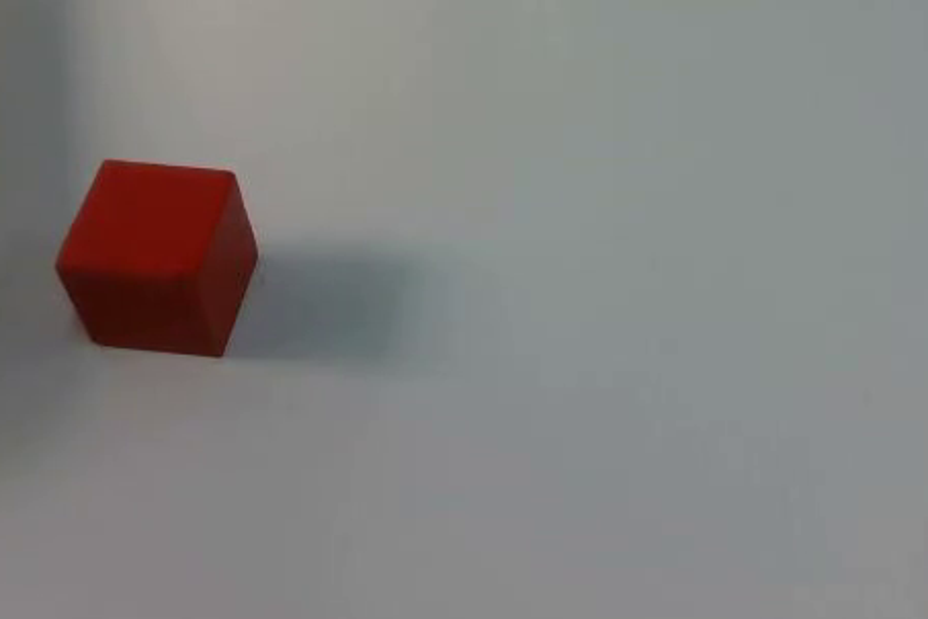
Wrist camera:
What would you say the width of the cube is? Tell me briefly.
My estimate is 7.2cm.
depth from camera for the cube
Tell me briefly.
Estimated at 42.0cm.
